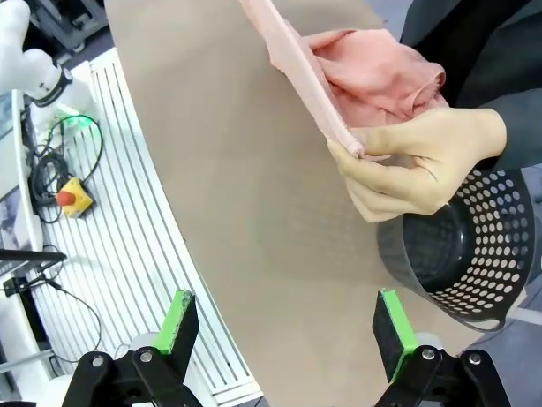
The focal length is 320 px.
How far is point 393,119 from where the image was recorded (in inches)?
23.17

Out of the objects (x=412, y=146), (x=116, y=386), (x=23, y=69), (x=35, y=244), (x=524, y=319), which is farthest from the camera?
(x=524, y=319)

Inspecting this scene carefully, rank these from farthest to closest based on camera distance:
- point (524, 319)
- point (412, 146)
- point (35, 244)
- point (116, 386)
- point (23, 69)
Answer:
point (524, 319) > point (35, 244) > point (23, 69) > point (412, 146) > point (116, 386)

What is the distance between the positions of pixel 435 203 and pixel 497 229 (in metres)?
0.325

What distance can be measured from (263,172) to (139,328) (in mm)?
492

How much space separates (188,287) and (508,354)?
5.548 ft

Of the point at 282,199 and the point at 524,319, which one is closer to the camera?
the point at 282,199

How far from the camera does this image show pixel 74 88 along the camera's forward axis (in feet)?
2.407

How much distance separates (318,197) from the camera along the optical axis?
584 millimetres

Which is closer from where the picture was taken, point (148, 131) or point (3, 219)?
point (148, 131)

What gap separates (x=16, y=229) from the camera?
2.329 ft

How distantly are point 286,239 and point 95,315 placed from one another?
1.813 feet

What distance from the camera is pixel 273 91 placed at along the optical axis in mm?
621

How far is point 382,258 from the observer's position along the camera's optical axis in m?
0.555

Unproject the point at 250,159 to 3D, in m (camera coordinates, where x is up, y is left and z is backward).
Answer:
(0.083, 0.039, -0.601)

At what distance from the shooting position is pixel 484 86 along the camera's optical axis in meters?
0.467

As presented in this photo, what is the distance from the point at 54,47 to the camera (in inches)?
62.89

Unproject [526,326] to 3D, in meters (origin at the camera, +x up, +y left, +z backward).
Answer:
(-0.676, -1.416, -1.268)

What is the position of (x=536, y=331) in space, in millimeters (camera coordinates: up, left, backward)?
(-723, -1508, -1253)

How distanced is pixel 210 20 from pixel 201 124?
274 millimetres

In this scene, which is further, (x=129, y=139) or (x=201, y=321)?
(x=129, y=139)

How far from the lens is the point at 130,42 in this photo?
664mm

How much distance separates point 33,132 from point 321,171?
2.848 ft
